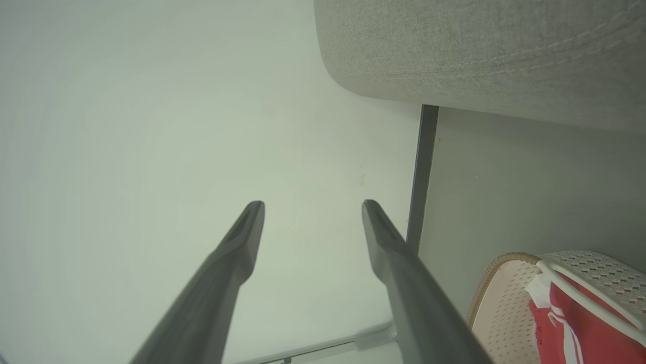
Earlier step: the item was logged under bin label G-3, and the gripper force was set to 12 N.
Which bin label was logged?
G-3

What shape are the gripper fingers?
long and tapered

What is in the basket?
red and white fabric

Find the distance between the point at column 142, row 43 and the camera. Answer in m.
0.437

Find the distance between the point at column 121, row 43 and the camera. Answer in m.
0.428

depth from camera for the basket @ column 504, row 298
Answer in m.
0.389

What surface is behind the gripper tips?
a smooth, plain white surface

